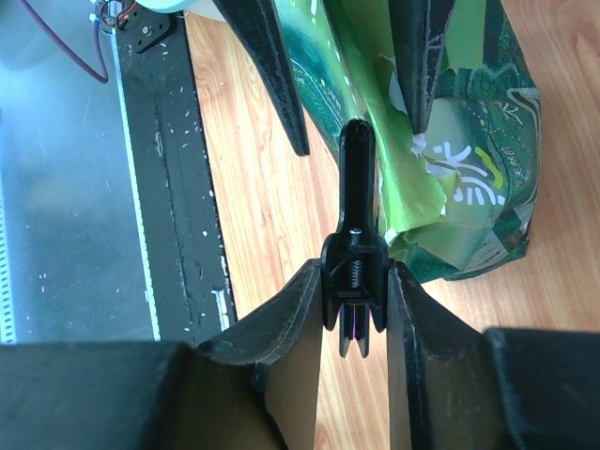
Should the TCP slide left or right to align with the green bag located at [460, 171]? Looks like right.
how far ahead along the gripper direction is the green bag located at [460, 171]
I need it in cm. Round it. 4 centimeters or so.
